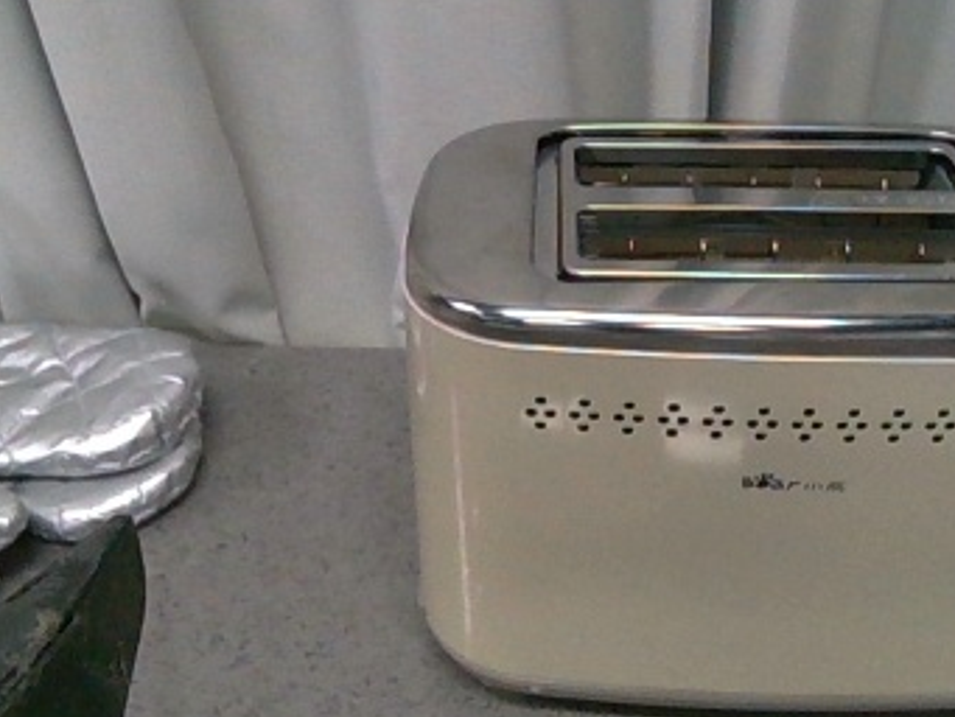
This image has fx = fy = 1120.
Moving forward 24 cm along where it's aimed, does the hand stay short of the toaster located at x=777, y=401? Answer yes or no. no
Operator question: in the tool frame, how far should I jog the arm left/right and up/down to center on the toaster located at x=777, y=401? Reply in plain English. The gripper should go 7.6 cm to the right and 12.1 cm down.
